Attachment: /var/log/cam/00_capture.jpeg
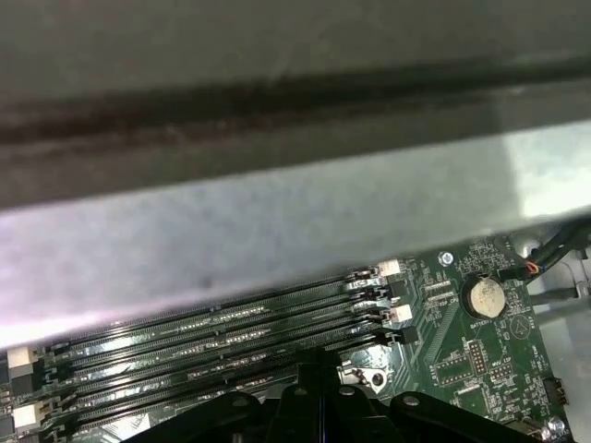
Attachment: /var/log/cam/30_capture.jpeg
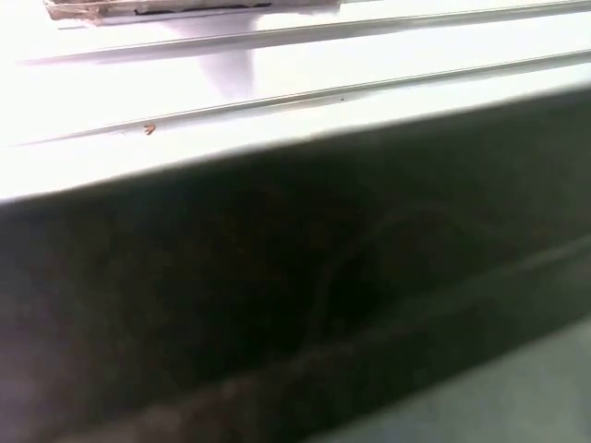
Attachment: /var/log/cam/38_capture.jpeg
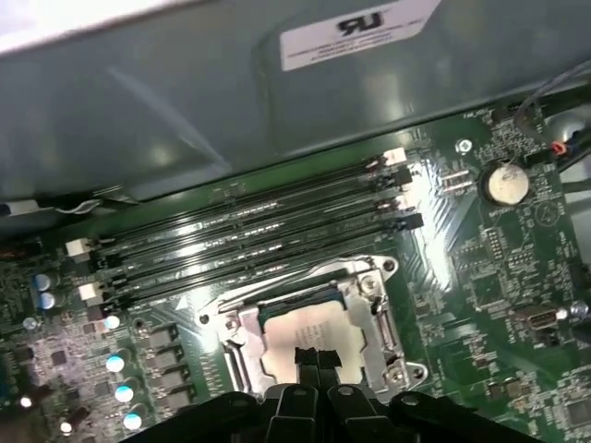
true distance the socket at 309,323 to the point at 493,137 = 0.13 metres.
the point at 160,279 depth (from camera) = 0.18 metres.
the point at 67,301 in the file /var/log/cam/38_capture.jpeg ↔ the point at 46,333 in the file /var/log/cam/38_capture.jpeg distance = 0.02 metres.
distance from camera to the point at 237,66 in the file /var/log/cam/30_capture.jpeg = 0.20 metres.
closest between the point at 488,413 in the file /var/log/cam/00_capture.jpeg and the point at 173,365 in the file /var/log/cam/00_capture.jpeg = The point at 173,365 in the file /var/log/cam/00_capture.jpeg.
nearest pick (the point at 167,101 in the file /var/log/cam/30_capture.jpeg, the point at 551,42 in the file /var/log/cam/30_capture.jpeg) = The point at 167,101 in the file /var/log/cam/30_capture.jpeg.
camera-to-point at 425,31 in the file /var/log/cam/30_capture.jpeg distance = 0.24 metres.
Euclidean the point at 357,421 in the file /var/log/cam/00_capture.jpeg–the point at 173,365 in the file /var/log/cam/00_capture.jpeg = 0.10 metres.
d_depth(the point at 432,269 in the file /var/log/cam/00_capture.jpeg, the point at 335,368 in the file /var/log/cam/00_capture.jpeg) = 0.06 metres.
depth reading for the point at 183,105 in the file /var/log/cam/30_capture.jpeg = 0.20 metres.
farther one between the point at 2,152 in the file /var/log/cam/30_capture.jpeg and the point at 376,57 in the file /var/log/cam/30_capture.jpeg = The point at 376,57 in the file /var/log/cam/30_capture.jpeg.
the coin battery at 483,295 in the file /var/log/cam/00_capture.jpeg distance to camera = 0.18 metres.
